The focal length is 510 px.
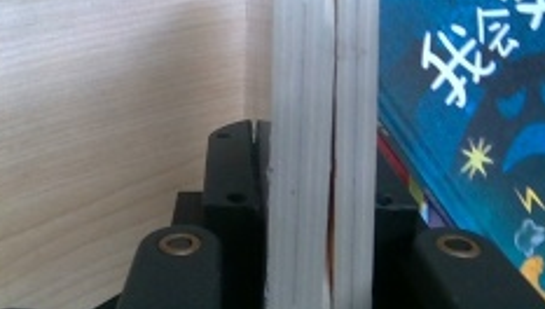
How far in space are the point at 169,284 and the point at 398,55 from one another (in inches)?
6.66

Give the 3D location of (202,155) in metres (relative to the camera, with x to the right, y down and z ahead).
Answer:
(-0.030, 0.001, 0.214)

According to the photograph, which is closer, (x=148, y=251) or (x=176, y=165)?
(x=148, y=251)

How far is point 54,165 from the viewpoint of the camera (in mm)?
193

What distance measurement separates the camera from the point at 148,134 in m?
0.20

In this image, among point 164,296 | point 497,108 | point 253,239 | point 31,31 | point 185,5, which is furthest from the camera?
point 497,108

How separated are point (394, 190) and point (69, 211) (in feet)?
0.49

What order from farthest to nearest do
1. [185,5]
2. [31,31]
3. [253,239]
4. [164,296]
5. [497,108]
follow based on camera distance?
[497,108]
[185,5]
[31,31]
[253,239]
[164,296]

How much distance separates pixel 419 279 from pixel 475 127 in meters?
0.17

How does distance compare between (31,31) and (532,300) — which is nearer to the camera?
(532,300)

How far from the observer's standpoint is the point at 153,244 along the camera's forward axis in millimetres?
75

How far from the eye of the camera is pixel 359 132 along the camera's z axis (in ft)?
0.24

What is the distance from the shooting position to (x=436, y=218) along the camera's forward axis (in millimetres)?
229

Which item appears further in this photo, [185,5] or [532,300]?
[185,5]

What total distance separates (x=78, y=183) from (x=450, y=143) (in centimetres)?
15.6

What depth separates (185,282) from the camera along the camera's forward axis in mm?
66

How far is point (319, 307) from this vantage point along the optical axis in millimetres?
73

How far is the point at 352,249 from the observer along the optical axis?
0.242ft

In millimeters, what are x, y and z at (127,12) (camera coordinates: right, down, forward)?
(-59, -57, 201)

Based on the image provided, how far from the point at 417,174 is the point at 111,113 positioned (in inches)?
5.09

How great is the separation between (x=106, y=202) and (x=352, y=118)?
15.2cm

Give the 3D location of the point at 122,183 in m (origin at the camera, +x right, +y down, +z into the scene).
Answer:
(-0.061, 0.012, 0.202)

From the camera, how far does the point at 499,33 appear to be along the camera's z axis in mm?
228
